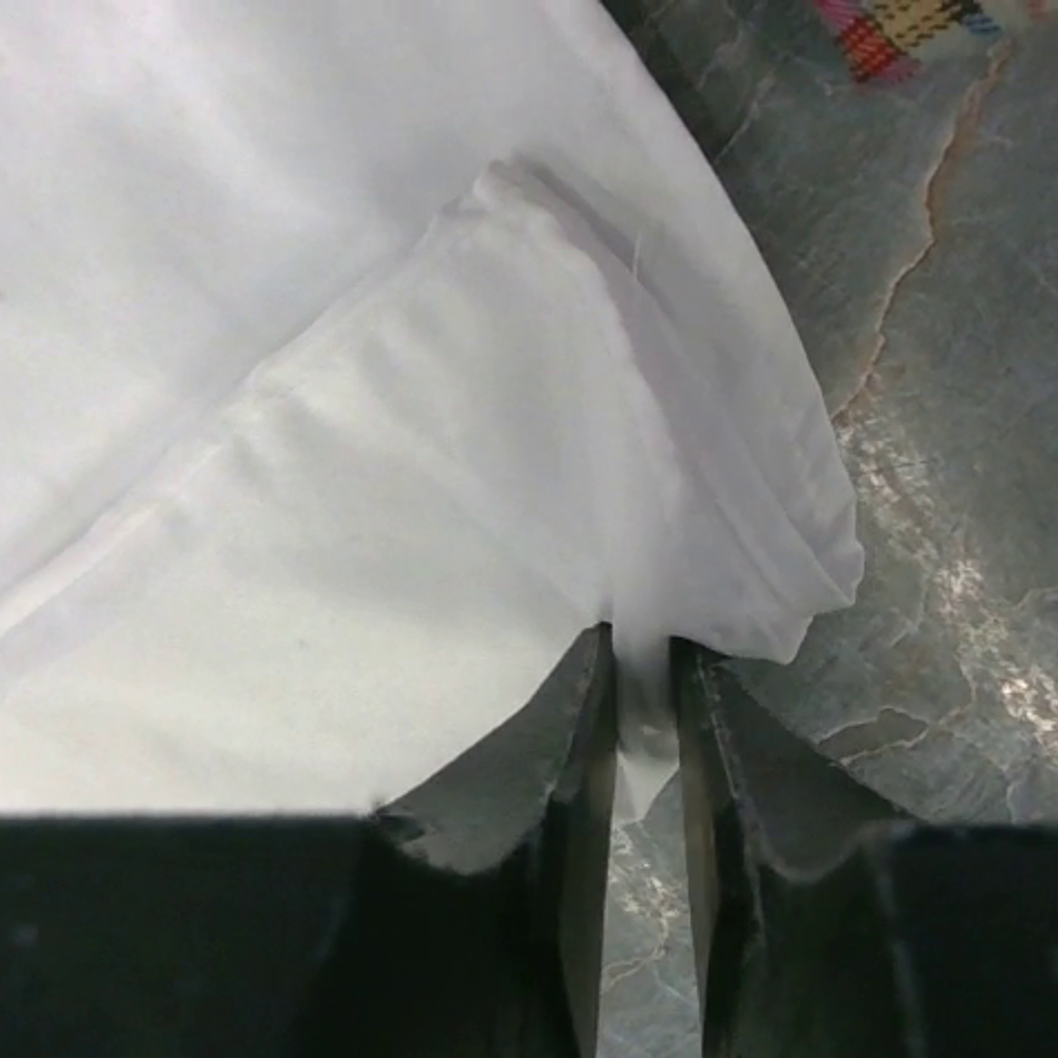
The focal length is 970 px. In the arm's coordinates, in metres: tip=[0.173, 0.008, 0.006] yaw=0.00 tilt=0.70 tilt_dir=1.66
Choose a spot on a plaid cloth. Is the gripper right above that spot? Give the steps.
Plaid cloth: pixel (887, 56)
Spot straight below the gripper: (646, 646)
Gap right in the picture ≈ 0.028 m
Gap up in the picture ≈ 0.074 m
Picture right, in the arm's axes = (cos(yaw), sin(yaw)) = (cos(0.00), sin(0.00)) = (1.000, 0.000)
Picture up, in the arm's axes = (-sin(yaw), cos(yaw)) = (0.000, 1.000)
Move = gap right · picture right + gap up · picture up = 0.028 · (1.000, 0.000) + 0.074 · (0.000, 1.000) = (0.028, 0.074) m
New position = tip + move = (0.173, 0.008) + (0.028, 0.074) = (0.201, 0.082) m
Distance to move = √(0.028² + 0.074²) = 0.079 m
Lined up (within 0.02 m)? 0.079 ≥ 0.02, so no
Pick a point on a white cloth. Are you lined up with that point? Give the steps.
White cloth: pixel (121, 580)
Spot straight below the gripper: (646, 646)
Gap right in the picture ≈ -0.086 m
Gap up in the picture ≈ 0.008 m
Picture right, in the arm's axes = (cos(yaw), sin(yaw)) = (cos(0.00), sin(0.00)) = (1.000, 0.000)
Picture up, in the arm's axes = (-sin(yaw), cos(yaw)) = (0.000, 1.000)
Move = gap right · picture right + gap up · picture up = -0.086 · (1.000, 0.000) + 0.008 · (0.000, 1.000) = (-0.086, 0.008) m
New position = tip + move = (0.173, 0.008) + (-0.086, 0.008) = (0.087, 0.016) m
Distance to move = √((-0.086)² + 0.008²) = 0.086 m
Lined up (within 0.02 m)? 0.086 ≥ 0.02, so no
